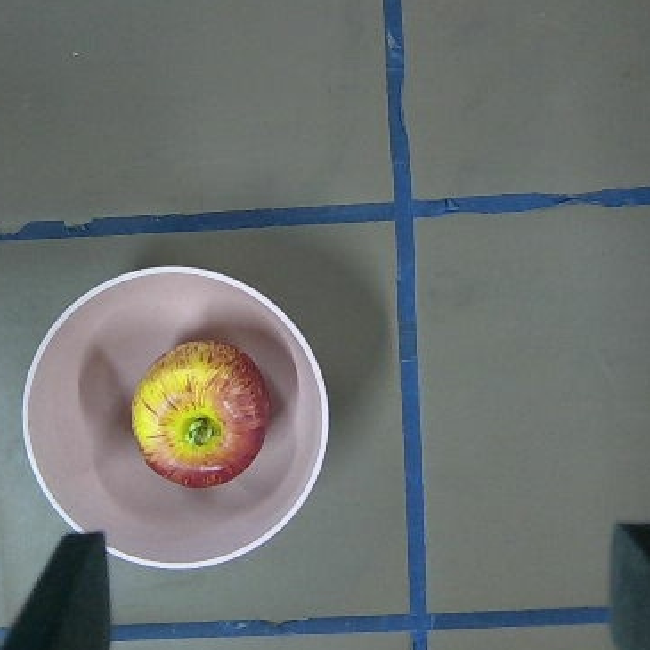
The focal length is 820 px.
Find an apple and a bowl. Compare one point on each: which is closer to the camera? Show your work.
Apple: at (200, 408), depth ≈ 40.5 cm
Bowl: at (97, 351), depth ≈ 45.1 cm
Compare the depths: 40.5 < 45.1
Answer: apple
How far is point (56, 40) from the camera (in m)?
0.452
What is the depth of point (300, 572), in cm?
47.7
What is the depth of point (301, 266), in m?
0.460
